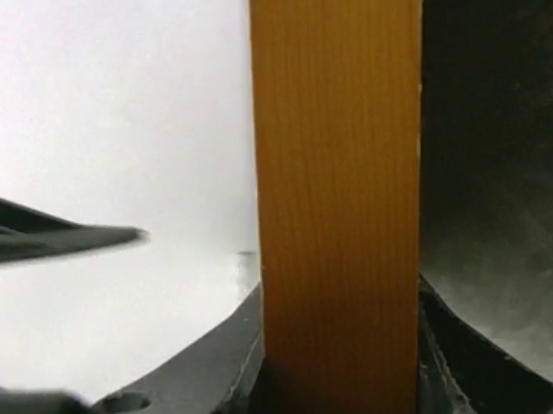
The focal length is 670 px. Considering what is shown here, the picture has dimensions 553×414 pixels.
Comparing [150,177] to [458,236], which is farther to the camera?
[150,177]

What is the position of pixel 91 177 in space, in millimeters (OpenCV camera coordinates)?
(-241, -39, 916)

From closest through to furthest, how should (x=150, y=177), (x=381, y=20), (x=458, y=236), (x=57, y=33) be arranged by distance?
1. (x=381, y=20)
2. (x=458, y=236)
3. (x=57, y=33)
4. (x=150, y=177)

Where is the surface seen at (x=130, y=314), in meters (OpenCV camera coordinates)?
(-0.209, 0.157, 1.001)

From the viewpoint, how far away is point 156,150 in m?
0.921

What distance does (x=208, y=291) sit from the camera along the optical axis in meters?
1.014

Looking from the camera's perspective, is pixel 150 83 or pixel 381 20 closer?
pixel 381 20

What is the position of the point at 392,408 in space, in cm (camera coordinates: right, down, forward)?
(1.6, 2.7, 9.0)

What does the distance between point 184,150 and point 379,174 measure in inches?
33.84

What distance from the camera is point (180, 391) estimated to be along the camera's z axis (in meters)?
0.079

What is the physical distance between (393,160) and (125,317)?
96.2 cm

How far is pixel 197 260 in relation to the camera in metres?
0.993

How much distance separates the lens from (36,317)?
3.182 ft

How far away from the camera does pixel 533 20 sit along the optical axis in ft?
0.777

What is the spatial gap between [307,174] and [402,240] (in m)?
0.015

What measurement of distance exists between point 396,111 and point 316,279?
24mm

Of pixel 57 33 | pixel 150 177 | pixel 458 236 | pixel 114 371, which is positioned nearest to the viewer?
pixel 458 236

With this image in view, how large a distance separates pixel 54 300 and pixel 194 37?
0.415 metres

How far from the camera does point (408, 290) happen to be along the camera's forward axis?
0.282 feet

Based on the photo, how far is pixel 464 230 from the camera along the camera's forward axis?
1.020 ft

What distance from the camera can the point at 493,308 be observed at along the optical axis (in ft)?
0.949

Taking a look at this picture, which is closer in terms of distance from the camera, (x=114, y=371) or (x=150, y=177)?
(x=150, y=177)

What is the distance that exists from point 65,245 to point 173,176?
70.2 cm
